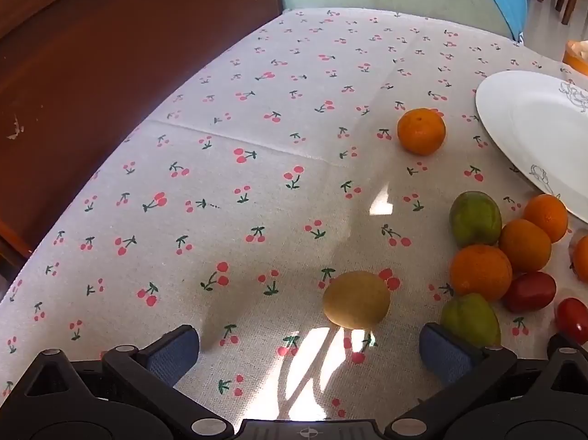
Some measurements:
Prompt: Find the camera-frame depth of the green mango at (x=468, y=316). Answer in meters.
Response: 0.134m

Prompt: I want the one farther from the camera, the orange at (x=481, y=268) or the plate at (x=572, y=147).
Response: the plate

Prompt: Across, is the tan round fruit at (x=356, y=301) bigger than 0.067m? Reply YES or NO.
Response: NO

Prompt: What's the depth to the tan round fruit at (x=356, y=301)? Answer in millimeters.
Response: 145mm

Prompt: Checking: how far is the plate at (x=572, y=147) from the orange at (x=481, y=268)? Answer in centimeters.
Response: 17.8cm

